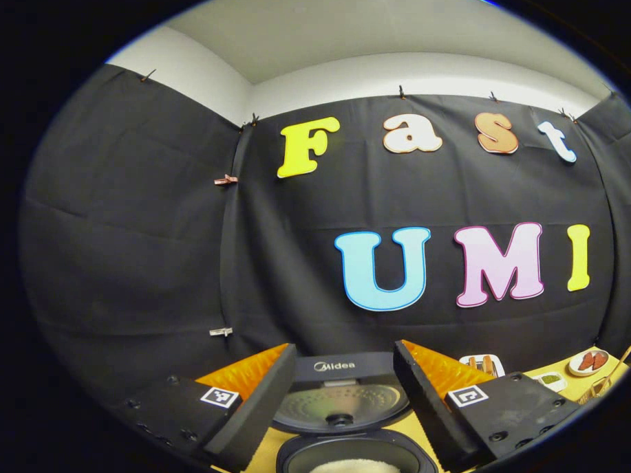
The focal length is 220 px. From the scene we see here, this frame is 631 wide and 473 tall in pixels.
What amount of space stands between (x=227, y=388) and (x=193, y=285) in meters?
0.768

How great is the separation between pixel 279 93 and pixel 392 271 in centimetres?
142.2

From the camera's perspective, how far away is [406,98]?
30.37 inches

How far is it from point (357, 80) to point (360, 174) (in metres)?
0.722

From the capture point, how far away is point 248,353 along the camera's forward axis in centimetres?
74.8

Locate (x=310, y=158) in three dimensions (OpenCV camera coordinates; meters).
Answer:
(-0.029, -0.377, 0.886)

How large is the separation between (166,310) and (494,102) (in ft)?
5.440

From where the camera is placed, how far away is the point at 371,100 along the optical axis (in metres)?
0.856

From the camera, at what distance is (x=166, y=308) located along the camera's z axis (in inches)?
22.81

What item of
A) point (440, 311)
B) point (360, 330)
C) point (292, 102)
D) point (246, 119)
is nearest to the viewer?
point (440, 311)

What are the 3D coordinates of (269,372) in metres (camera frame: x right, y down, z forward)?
(-0.028, 0.082, 0.096)

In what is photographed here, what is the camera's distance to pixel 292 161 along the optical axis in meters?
0.914

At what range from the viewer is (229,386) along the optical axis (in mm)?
77

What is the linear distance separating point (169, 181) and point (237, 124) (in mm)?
744

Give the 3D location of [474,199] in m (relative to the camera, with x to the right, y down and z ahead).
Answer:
(0.527, -0.148, 0.590)

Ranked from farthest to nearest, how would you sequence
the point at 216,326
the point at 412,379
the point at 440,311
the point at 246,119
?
1. the point at 246,119
2. the point at 216,326
3. the point at 440,311
4. the point at 412,379

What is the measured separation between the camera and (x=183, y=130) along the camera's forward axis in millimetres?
717

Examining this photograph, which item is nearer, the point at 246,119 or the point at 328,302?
the point at 328,302

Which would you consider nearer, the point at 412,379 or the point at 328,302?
the point at 412,379

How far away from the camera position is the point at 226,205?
3.086 ft

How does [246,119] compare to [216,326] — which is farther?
[246,119]

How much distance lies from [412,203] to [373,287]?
350mm

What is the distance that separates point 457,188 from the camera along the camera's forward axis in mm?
625
